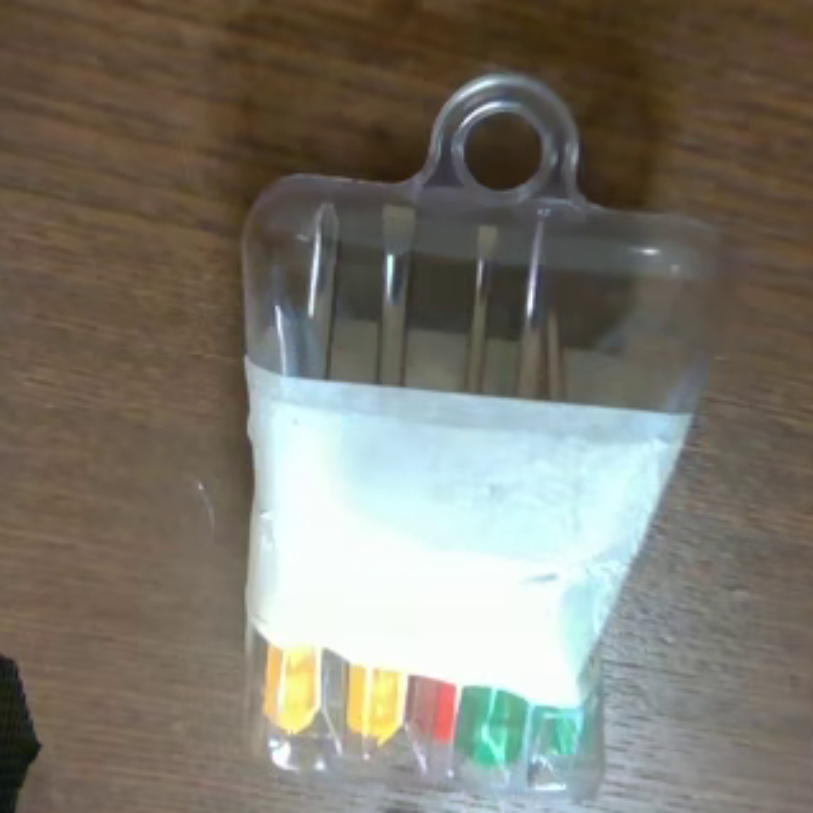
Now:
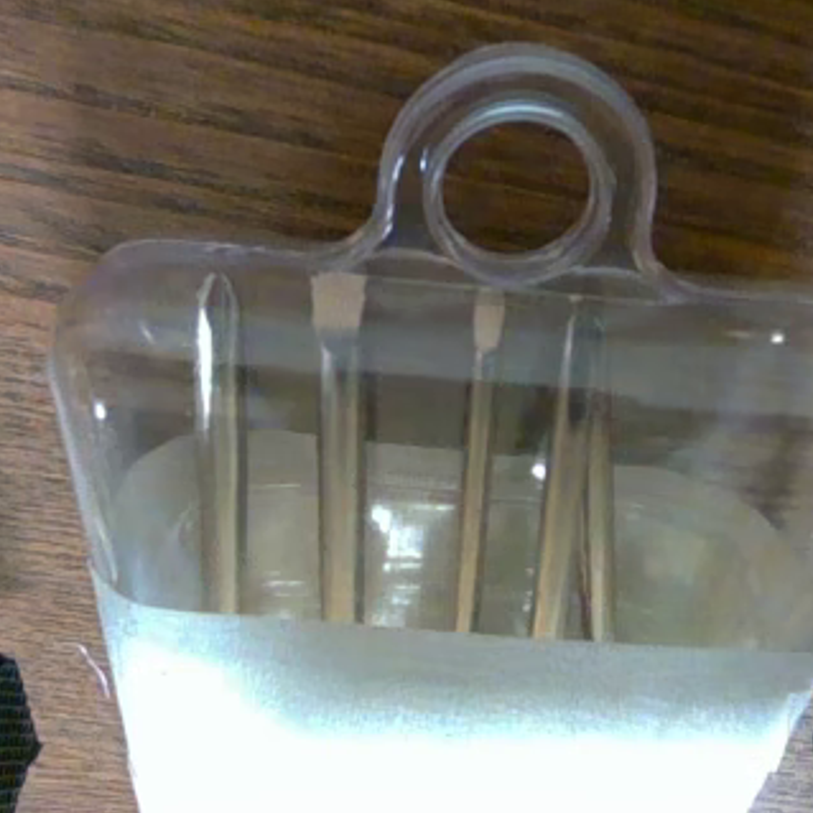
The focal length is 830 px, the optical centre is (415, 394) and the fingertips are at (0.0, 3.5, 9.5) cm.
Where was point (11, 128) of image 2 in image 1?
[201, 122]
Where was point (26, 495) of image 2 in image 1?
[177, 367]
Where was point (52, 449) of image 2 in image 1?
[198, 333]
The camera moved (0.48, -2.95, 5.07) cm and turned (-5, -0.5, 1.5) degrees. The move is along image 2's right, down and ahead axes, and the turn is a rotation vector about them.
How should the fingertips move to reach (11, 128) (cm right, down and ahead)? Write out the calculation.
In image 1: (201, 122)
Lens distortion: small
With the camera's turn undone = (201, 122) rotated by (5, 0.5, -1.5) degrees = (194, 46)
Shift in x = 194 − 11 = 183 px
Pixels from centre = 194 − 415 = -221 px
Depth = (focal length × move right − pixels from centre × move ahead) / shift = (830 × 0.48 − (-221) × 5.07) / 183 = (398.4 − (-1120.47)) / 183 = 1518.87 / 183 = 8.3 cm
Right of the camera = (x − centre x) × depth / focal length = (11 − 415) × 8.3 / 830 = -4.0 cm
Down from the camera = (y − centre y) × depth / focal length = (128 − 394) × 8.3 / 830 = -2.7 cm
Offset = (right, down, depth) − fingertips = (-4.0, -2.7, 8.3) − (0.0, 3.5, 9.5) = (-4.0, -6.2, -1.2) cm
Between the fingers? no
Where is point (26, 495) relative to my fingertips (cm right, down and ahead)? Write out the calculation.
In image 1: (177, 367)
Lens distortion: small
With the camera's turn undone = (177, 367) rotated by (5, 0.5, -1.5) degrees = (182, 300)
Shift in y = 300 − 495 = -195 px
Pixels from centre = 300 − 394 = -94 px
Depth = (focal length × move down − pixels from centre × move ahead) / shift = (830 × (-2.95) − (-94) × 5.07) / (-195) = (-2448.5 − (-476.58)) / (-195) = -1971.92 / (-195) = 10.1 cm
Right of the camera = (x − centre x) × depth / focal length = (26 − 415) × 10.1 / 830 = -4.7 cm
Down from the camera = (y − centre y) × depth / focal length = (495 − 394) × 10.1 / 830 = 1.2 cm
Offset = (right, down, depth) − fingertips = (-4.7, 1.2, 10.1) − (0.0, 3.5, 9.5) = (-4.7, -2.3, 0.6) cm
Between the fingers? maybe
